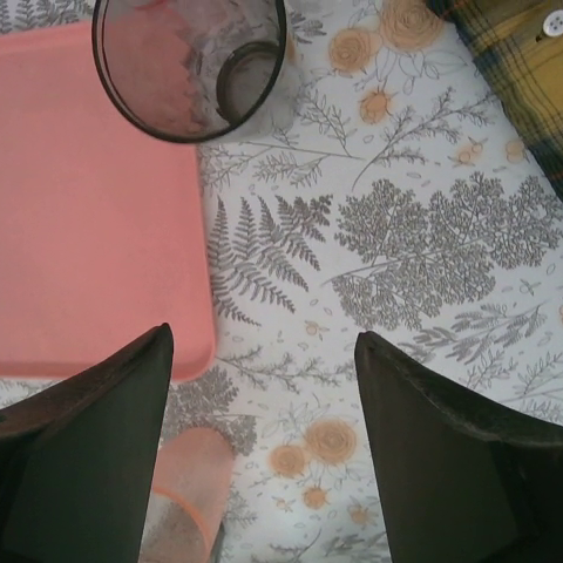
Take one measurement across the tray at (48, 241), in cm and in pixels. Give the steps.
True size ~ 27.8 cm
Opposite edges: (52, 28), (52, 375)
Apparent size = 375 - 28 = 347 px
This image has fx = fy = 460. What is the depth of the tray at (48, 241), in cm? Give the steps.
Distance from the camera = focal length * true size / apparent size = 460 * 27.8 / 347 = 36.9 cm
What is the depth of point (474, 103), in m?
0.290
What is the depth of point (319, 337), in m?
0.347
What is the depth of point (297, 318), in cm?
34.7
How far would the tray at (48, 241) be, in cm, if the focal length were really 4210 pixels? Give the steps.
Distance from the camera = focal length * true size / apparent size = 4210 * 27.8 / 347 = 337.3 cm
